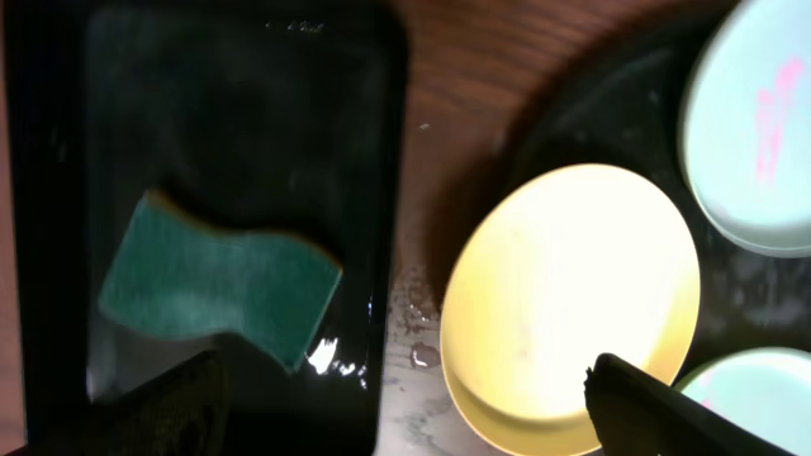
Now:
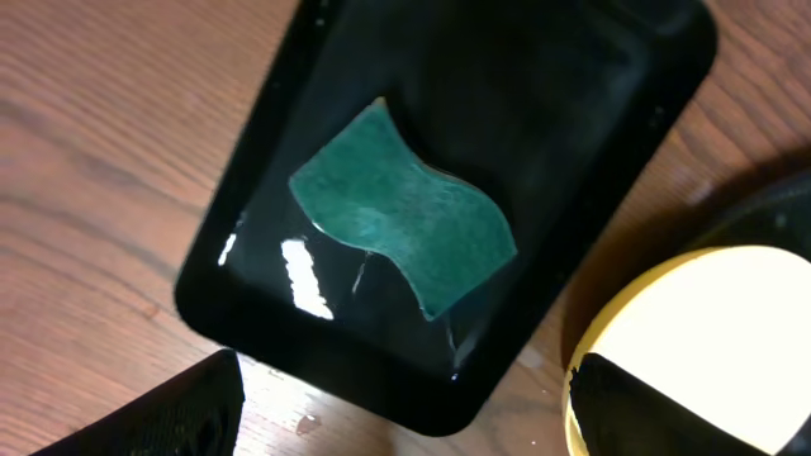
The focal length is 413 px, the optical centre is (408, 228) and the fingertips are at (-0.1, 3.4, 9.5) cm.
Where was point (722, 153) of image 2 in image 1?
[499, 101]
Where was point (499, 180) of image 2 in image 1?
[303, 212]
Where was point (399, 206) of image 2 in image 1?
[206, 283]
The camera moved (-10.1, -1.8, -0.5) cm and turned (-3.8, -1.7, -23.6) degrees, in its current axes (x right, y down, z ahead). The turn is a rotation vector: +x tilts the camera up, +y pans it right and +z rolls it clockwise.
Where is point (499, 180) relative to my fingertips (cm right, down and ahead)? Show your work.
Same point in image 1: (303, 212)
Lens distortion: small
Corrected for the turn = (303, 212) rotated by (3.8, 1.7, 23.6) degrees = (336, 147)
Disparity in x = 336 - 499 = -163 px
Pixels from centre = 336 - 408 = -72 px
Depth = (focal length * move right - pixels from centre * move ahead) / disparity = (413 * (-10.1) - (-72) * (-0.5)) / (-163) = (-4171.3 - 36) / (-163) = -4207.3 / (-163) = 25.8 cm
Right of the camera = (x - centre x) * depth / focal length = (499 - 408) * 25.8 / 413 = 5.7 cm
Down from the camera = (y - centre y) * depth / focal length = (180 - 228) * 25.8 / 413 = -3.0 cm
Offset = (right, down, depth) - fingertips = (5.7, -3.0, 25.8) - (-0.1, 3.4, 9.5) = (5.8, -6.4, 16.3) cm
Between the fingers? no
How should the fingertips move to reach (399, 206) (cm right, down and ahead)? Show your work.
Same point in image 1: (206, 283)
Lens distortion: small
Corrected for the turn = (206, 283) rotated by (3.8, 1.7, 23.6) degrees = (221, 174)
Disparity in x = 221 - 399 = -178 px
Pixels from centre = 221 - 408 = -187 px
Depth = (focal length * move right - pixels from centre * move ahead) / disparity = (413 * (-10.1) - (-187) * (-0.5)) / (-178) = (-4171.3 - 93.5) / (-178) = -4264.8 / (-178) = 24.0 cm
Right of the camera = (x - centre x) * depth / focal length = (399 - 408) * 24.0 / 413 = -0.5 cm
Down from the camera = (y - centre y) * depth / focal length = (206 - 228) * 24.0 / 413 = -1.3 cm
Offset = (right, down, depth) - fingertips = (-0.5, -1.3, 24.0) - (-0.1, 3.4, 9.5) = (-0.4, -4.7, 14.5) cm
Between the fingers? no
